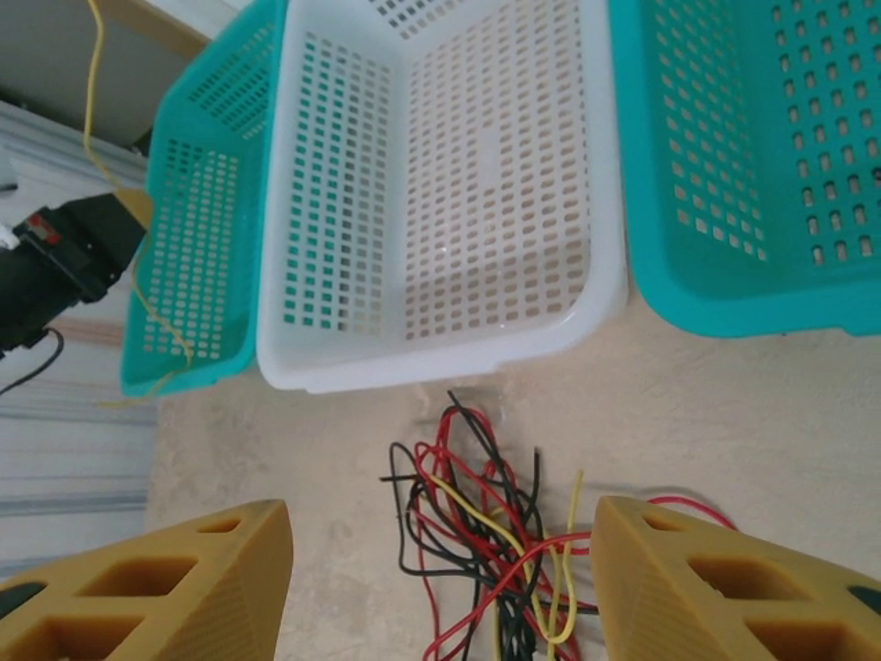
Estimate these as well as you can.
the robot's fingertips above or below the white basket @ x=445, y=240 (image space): Below.
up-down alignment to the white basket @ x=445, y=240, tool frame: Down: 0.05 meters.
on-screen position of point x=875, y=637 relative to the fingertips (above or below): Below.
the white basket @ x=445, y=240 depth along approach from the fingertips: 0.33 meters.
